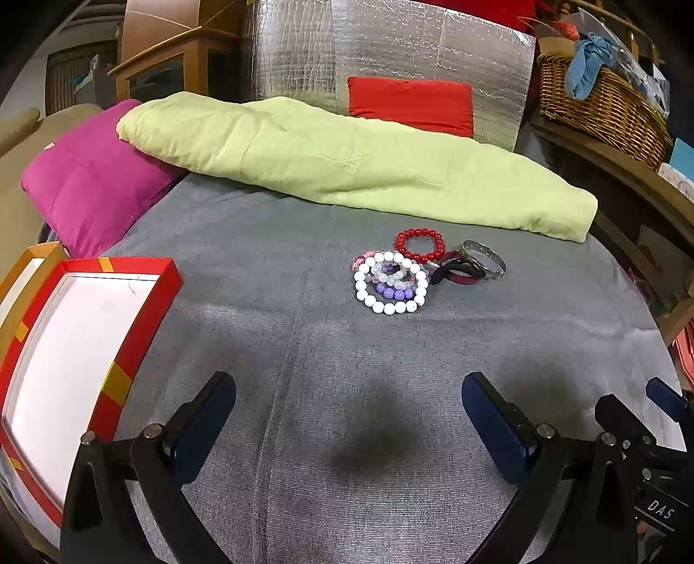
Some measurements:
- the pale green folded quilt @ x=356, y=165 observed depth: 32.5 cm.
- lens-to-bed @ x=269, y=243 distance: 28.4 cm.
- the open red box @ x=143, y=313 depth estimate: 16.7 cm.
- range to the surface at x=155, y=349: 17.6 cm.
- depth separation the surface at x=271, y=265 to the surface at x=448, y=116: 37.8 cm.
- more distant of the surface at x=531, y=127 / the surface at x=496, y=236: The surface at x=531, y=127.
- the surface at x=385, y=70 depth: 62.3 cm.
